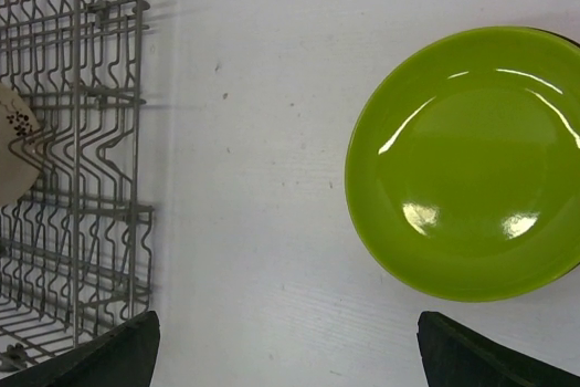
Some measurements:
<question>How far forward, along the gripper's axis, is the plate at <493, 149> from the tips of the jaws?</question>
<answer>12.9 centimeters.</answer>
<question>Tell me whether the plate at <493, 149> is left or right of the end effector.</question>
<answer>Right.</answer>
